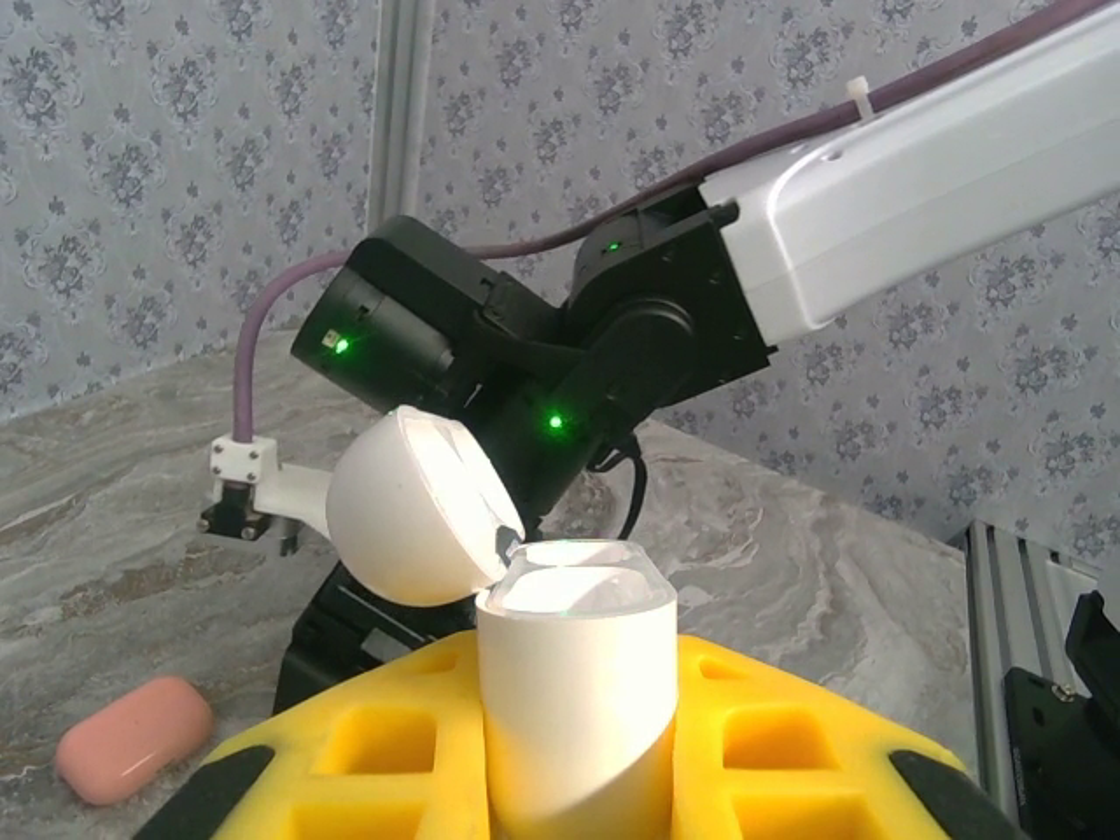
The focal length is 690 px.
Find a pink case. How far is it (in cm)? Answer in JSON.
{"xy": [111, 753], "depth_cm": 30.9}
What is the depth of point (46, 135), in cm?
48.8
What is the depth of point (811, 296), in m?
0.21
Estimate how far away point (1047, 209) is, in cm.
19.3
